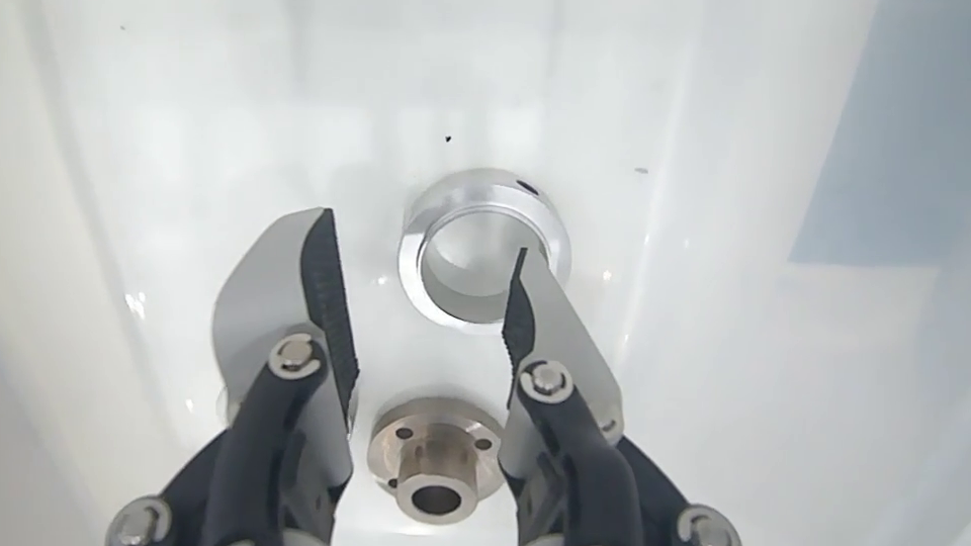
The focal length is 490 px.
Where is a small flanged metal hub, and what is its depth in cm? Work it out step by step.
Position in the image: (435, 463)
Endpoints: (428, 397), (440, 525)
Span in the image = √((440 − 428)² + (525 − 397)²) = 129 px
Physical span ≈ 4.8 cm
Distance from the camera = focal length × physical span / span in the image = 490 × 4.8 / 129 = 18.2 cm
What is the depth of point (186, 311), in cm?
17.0
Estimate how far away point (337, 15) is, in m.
0.123
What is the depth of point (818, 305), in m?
0.154
